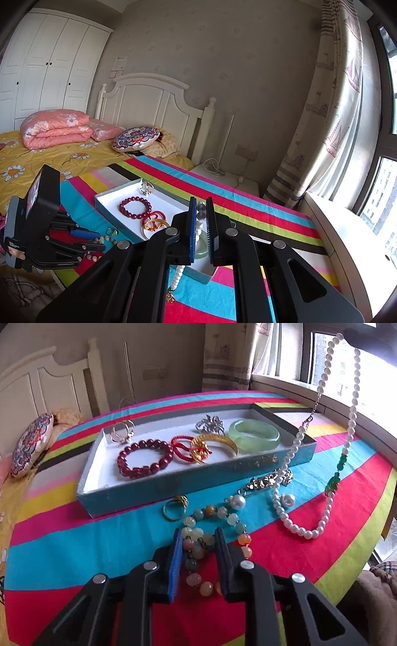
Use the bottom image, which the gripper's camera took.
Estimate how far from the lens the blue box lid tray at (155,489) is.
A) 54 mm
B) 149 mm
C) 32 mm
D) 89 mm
B
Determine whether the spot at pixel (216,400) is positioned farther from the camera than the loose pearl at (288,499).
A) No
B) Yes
B
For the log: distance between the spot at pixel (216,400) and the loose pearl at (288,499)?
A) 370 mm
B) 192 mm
A
